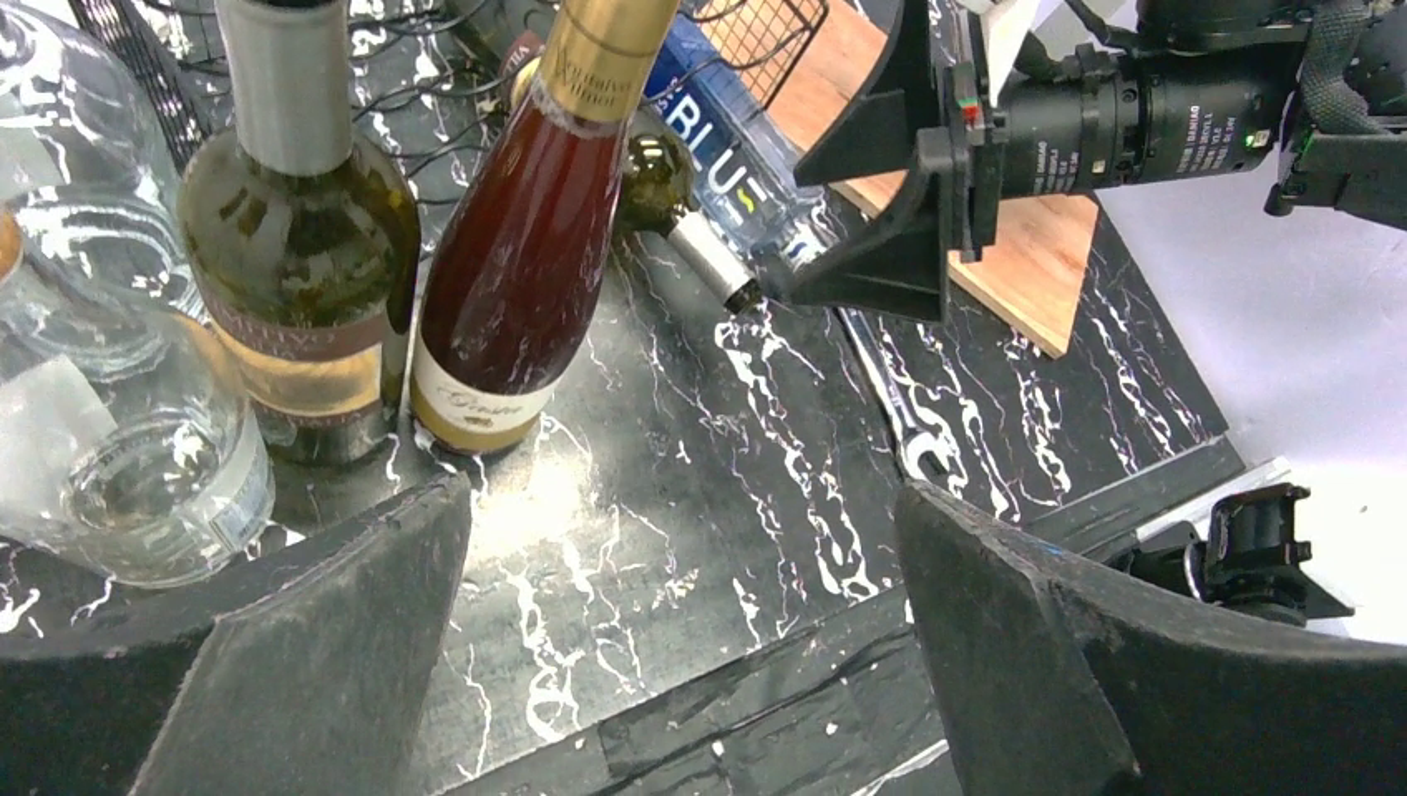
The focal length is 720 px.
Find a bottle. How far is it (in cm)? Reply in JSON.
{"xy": [301, 223], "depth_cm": 21.4}
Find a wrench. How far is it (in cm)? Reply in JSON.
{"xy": [916, 443], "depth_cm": 54.7}
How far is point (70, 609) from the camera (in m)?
0.322
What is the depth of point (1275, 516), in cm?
47.8
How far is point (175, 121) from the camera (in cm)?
41.9
